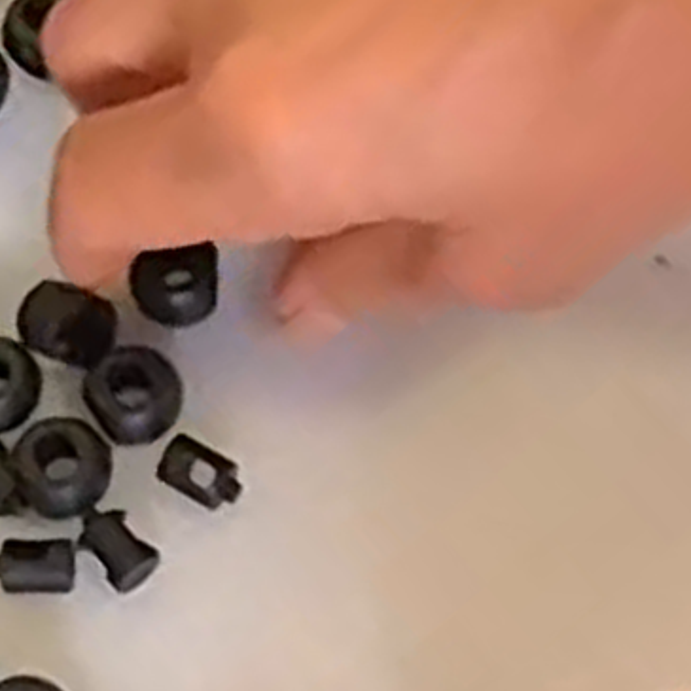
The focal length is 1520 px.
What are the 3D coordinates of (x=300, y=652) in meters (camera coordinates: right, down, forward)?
(-0.008, 0.052, 0.254)

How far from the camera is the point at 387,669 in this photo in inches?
9.97

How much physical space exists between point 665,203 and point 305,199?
0.155 ft

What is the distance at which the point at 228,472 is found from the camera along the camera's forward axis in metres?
0.27

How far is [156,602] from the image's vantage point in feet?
0.84

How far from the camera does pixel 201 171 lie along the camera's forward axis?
8.53 inches

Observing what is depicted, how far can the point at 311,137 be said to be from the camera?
0.679 feet

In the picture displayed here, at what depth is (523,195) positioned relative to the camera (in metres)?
0.21

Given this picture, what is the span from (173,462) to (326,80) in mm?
87

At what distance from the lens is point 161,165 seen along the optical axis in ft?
0.72

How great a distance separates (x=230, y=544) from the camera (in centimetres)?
26.2

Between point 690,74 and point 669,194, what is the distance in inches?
0.60

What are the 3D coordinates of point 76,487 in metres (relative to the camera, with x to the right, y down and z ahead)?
(-0.047, 0.025, 0.261)

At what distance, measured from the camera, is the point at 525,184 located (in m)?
0.20

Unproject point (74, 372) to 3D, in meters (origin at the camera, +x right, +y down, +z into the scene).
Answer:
(-0.049, 0.005, 0.272)
